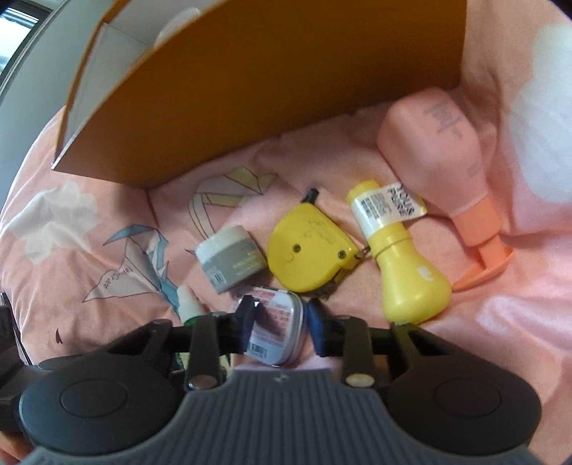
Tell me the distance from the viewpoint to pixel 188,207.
8.9 in
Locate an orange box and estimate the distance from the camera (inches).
271,82, 5.0 in
